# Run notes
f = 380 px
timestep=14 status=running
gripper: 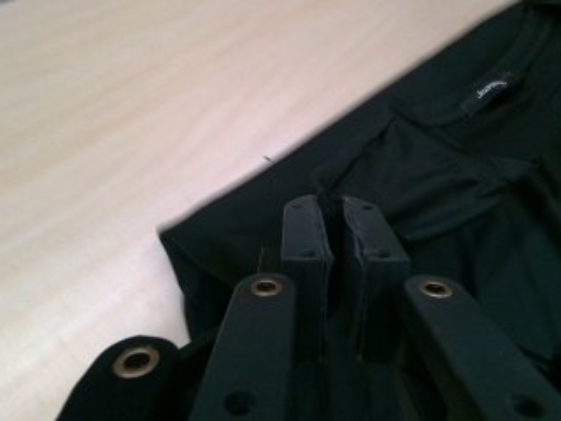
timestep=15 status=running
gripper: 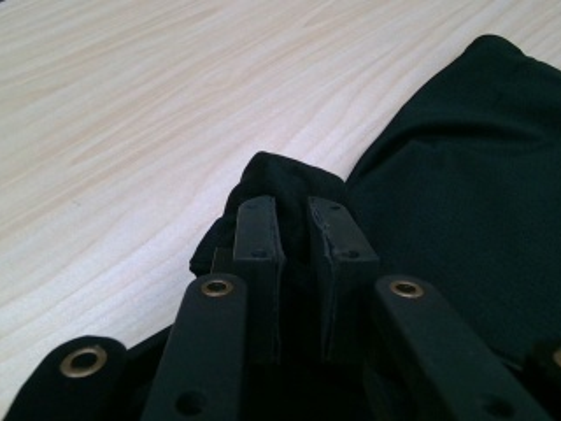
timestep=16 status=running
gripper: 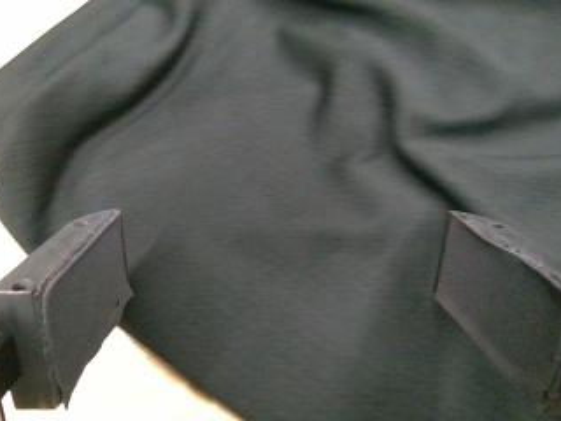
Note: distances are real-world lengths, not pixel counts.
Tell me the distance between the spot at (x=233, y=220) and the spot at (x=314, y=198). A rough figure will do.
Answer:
about 3 centimeters
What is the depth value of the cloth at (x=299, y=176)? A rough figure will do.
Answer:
about 13 centimeters
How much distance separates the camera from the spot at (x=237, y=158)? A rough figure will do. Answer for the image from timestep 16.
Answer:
about 13 centimeters
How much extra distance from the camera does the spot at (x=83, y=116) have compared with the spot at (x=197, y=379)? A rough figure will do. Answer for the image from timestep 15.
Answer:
about 18 centimeters
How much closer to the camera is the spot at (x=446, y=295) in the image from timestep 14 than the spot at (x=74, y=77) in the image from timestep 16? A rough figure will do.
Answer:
7 centimeters
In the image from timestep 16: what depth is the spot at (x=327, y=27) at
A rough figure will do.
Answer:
about 16 centimeters
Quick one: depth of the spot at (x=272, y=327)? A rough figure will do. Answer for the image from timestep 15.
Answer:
about 8 centimeters
